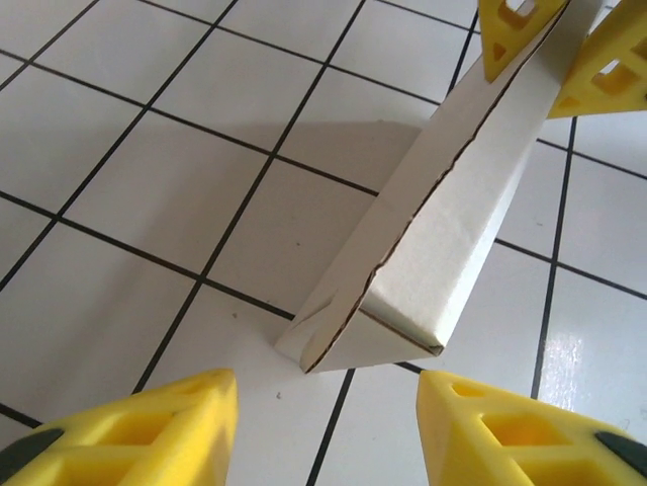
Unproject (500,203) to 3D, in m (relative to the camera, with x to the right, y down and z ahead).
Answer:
(0.052, -0.012, 0.116)

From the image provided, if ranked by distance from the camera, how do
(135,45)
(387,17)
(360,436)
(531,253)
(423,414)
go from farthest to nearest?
(387,17), (135,45), (531,253), (360,436), (423,414)

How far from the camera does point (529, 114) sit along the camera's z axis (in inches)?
4.95

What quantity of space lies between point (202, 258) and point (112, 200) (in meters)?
0.072

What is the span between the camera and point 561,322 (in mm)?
241

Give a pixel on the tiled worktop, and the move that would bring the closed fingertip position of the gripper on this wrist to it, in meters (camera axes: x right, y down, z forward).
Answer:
(122, 133), offset (-0.140, -0.112, 0.183)

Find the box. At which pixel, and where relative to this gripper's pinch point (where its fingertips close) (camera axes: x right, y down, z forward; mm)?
(445, 233), offset (33, -37, 17)

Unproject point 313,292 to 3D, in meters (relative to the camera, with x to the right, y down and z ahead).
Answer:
(-0.004, 0.027, 0.229)

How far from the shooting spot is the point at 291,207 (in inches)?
10.29

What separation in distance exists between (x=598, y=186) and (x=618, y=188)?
0.015m

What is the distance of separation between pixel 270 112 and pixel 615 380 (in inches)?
10.99

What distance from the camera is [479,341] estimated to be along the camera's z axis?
0.232 m

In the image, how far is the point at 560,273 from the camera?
10.06 inches

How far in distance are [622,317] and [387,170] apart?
174mm

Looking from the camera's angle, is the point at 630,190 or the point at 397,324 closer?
the point at 397,324

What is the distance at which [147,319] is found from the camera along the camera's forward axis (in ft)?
0.732

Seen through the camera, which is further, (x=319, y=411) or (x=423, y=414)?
(x=319, y=411)

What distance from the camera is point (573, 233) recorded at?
27.0 centimetres

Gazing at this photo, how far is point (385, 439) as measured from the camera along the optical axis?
20.6 cm
